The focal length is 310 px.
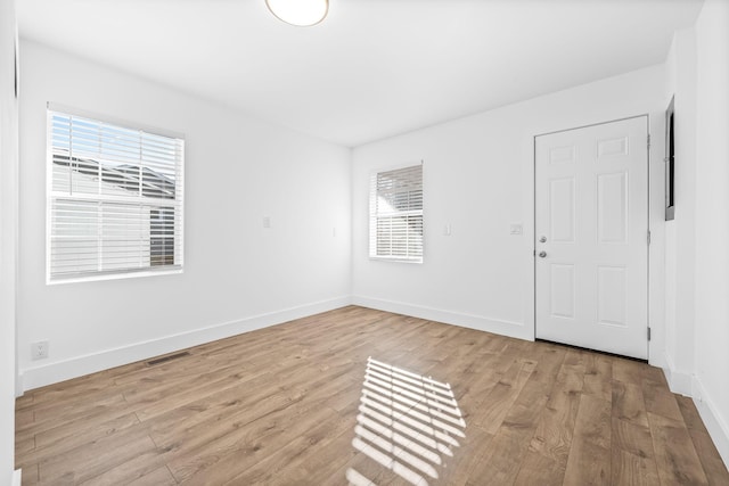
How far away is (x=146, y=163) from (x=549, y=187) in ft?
13.1

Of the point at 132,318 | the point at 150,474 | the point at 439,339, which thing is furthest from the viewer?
the point at 439,339

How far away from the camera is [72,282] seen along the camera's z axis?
2479mm

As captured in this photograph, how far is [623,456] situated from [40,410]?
346 centimetres

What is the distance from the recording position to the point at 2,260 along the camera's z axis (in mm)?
946

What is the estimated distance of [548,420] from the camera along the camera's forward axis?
1.88 metres

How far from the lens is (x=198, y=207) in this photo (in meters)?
3.24

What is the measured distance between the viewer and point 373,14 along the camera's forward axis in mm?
2047

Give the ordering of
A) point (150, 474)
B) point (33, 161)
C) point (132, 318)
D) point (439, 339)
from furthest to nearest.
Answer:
point (439, 339), point (132, 318), point (33, 161), point (150, 474)

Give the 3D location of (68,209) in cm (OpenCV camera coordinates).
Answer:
(-238, -27, 248)

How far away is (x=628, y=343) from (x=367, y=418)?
252 cm

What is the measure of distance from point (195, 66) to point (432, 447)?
3.35 metres

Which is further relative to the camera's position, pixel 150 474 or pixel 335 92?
pixel 335 92

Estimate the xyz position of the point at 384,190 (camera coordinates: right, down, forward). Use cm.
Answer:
(30, -80, 470)

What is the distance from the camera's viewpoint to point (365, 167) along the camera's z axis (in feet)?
16.0

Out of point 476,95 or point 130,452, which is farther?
point 476,95

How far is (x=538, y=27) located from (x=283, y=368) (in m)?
3.28

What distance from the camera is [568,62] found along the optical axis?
2.61 m

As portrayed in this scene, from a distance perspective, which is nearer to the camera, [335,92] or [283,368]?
[283,368]

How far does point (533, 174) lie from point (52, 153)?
4.33 metres

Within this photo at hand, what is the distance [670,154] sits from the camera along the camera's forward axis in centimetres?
250

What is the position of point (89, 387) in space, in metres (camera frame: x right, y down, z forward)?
(-2.07, 1.09, 2.32)

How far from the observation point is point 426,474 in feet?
4.84
